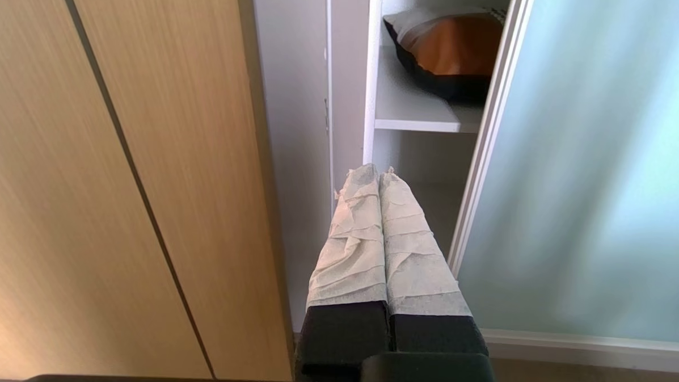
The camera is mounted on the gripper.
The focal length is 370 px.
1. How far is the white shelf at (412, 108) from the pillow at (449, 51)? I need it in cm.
~11 centimetres.
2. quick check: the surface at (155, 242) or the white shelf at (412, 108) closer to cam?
The surface at (155, 242).
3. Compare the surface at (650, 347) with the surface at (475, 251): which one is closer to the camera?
The surface at (475, 251).
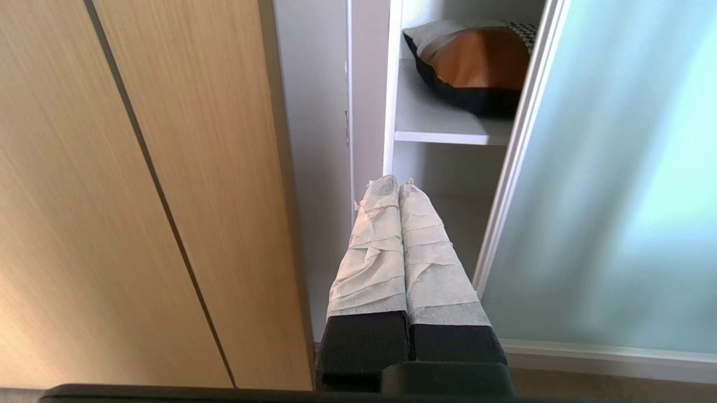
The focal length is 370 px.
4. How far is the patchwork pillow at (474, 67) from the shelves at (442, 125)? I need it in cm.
~11 centimetres.
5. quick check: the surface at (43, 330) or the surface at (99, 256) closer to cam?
The surface at (99, 256).
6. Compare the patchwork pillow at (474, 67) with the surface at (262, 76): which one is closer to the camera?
The surface at (262, 76).
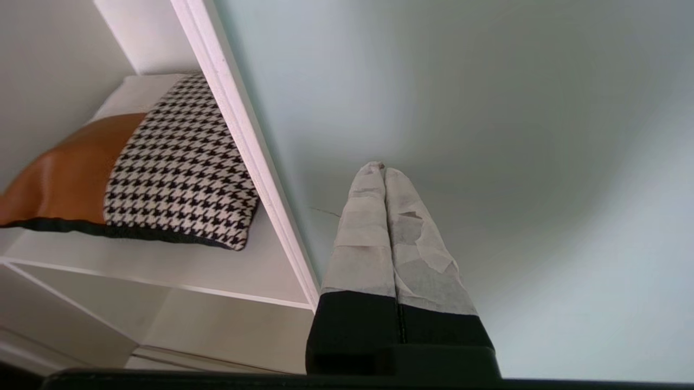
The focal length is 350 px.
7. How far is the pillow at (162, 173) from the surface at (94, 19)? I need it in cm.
~44 centimetres.
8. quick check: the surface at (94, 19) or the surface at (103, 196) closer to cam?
The surface at (103, 196).
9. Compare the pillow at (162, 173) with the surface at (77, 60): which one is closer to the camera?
The pillow at (162, 173).
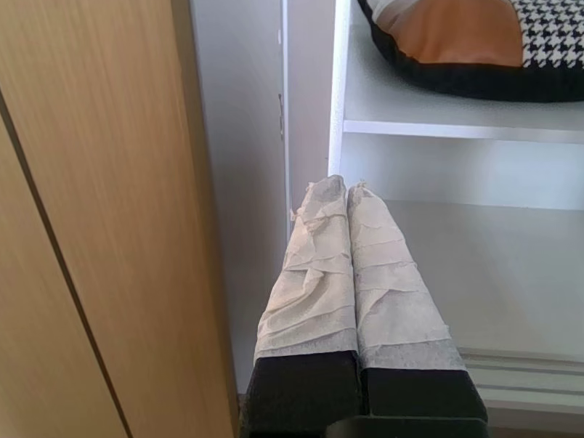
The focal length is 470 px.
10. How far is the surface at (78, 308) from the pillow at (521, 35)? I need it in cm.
~66 centimetres.
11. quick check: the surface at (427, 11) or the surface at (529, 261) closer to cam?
The surface at (427, 11).
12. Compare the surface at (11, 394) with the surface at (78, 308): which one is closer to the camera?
The surface at (78, 308).
